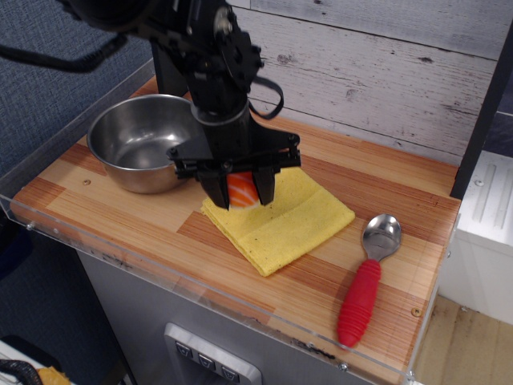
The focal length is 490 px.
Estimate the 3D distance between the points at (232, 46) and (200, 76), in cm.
3.1
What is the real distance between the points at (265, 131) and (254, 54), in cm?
7.1
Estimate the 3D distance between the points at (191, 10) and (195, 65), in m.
0.07
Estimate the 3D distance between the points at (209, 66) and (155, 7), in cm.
8.3
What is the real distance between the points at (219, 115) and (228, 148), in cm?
3.7
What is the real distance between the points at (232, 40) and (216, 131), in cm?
7.6
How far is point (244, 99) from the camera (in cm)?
33.5
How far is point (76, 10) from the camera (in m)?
0.23
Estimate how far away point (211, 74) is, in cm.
30.4
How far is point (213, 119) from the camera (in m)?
0.33
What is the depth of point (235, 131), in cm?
34.6
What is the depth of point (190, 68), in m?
0.31
